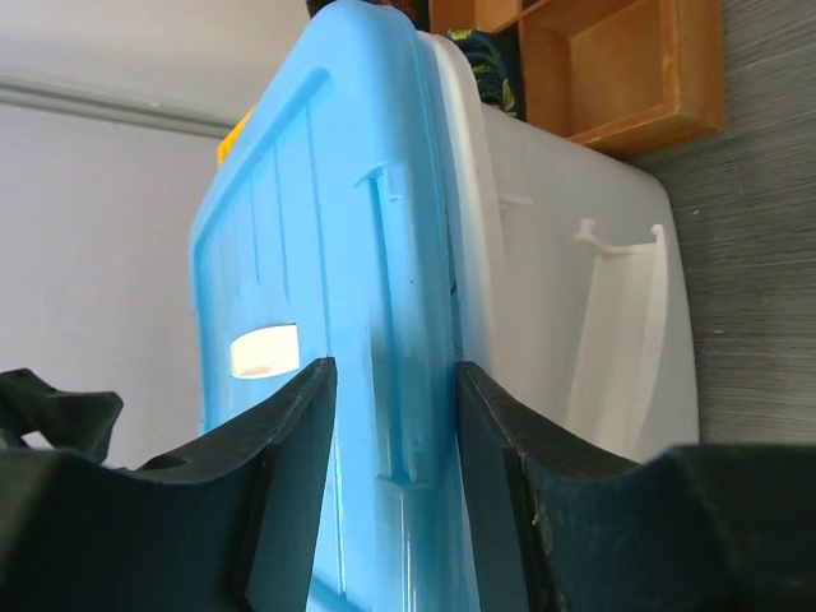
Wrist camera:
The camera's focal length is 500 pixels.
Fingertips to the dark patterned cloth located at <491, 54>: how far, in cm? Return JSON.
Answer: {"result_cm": 23}
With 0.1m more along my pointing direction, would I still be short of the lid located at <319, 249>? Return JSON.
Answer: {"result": false}
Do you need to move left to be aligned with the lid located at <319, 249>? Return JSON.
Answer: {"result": true}
